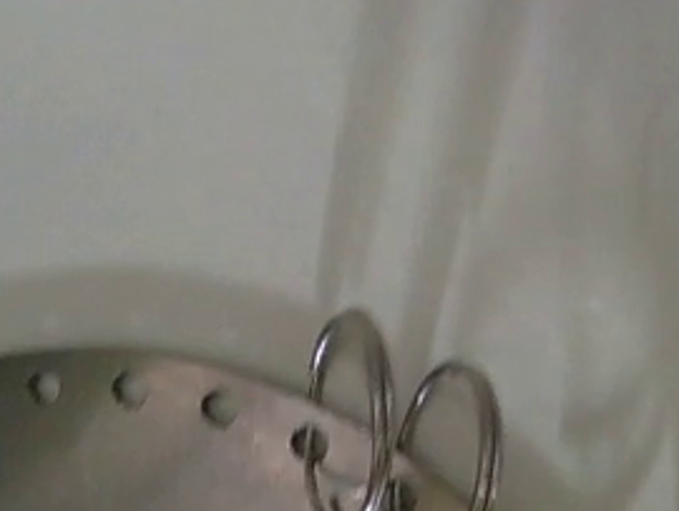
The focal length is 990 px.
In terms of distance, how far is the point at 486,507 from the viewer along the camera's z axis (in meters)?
0.104

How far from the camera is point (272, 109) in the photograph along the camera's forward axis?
0.365 ft

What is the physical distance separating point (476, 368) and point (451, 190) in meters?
0.019

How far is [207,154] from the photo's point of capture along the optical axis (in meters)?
0.114

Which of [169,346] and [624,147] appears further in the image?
[169,346]

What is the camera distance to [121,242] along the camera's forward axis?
0.391 ft

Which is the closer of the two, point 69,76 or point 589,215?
point 589,215

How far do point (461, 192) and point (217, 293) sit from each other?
3.0cm

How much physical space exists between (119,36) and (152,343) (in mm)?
34

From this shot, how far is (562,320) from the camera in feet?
0.329

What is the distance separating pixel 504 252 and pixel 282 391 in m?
0.030

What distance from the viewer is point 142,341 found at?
11.9cm

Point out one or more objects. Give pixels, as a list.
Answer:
- perforated metal band [31, 464]

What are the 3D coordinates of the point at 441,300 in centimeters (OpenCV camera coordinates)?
(1.1, 0.5, 10.5)

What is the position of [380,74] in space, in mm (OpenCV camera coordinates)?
(5, -19, 106)

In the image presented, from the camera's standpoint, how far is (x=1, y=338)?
126 mm

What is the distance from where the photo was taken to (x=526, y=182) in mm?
101

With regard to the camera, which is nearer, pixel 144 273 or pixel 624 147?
pixel 624 147
